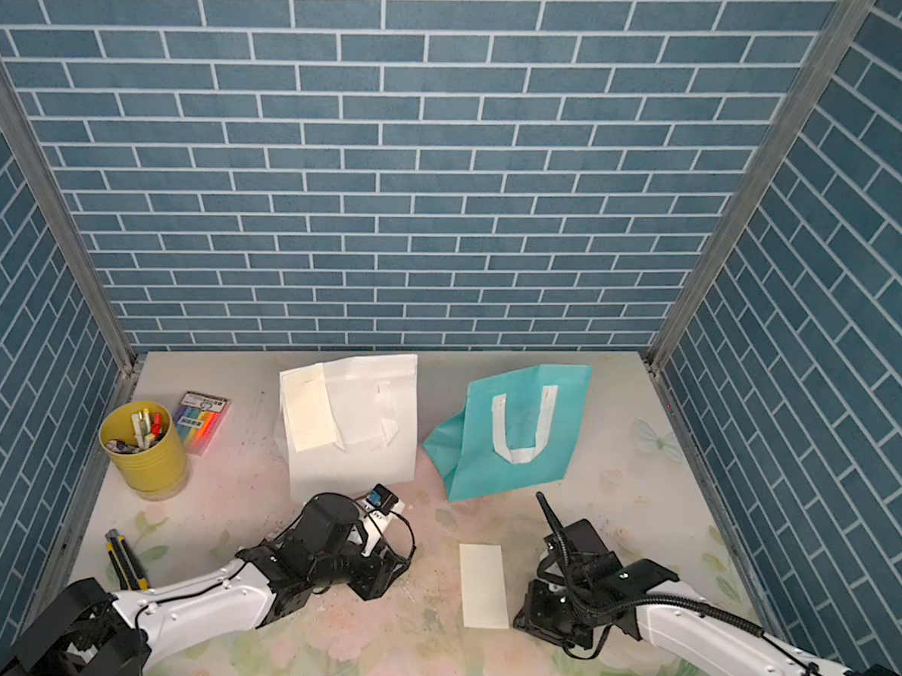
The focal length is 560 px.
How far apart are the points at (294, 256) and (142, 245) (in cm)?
28.4
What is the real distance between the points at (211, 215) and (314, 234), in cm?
18.7
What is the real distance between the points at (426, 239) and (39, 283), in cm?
68.3
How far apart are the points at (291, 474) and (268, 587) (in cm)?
34.1
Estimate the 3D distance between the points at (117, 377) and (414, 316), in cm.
67.7
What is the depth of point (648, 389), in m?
1.20
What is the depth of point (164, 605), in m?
0.50
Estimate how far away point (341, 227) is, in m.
1.02
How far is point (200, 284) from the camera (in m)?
1.13
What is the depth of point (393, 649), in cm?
84.5
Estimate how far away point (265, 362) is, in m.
1.26
